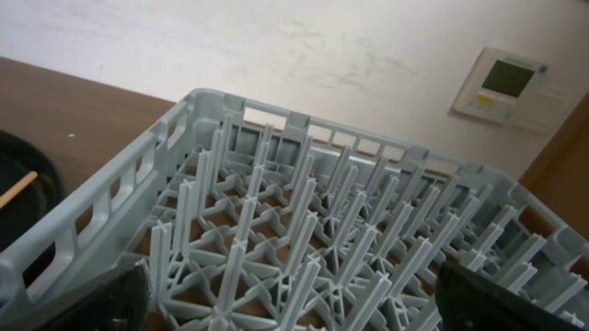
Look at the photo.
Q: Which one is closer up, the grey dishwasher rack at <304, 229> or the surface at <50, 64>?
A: Pretty sure it's the grey dishwasher rack at <304, 229>.
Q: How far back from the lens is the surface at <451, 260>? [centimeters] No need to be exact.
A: 39 centimeters from the camera.
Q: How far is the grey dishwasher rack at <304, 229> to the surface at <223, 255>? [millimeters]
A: Approximately 87 millimeters.
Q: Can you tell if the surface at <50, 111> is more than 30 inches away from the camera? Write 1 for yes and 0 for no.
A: 0
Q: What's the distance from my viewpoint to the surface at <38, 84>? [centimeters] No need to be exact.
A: I'd estimate 52 centimeters.
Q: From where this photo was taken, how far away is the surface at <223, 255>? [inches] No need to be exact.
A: That's 11 inches.
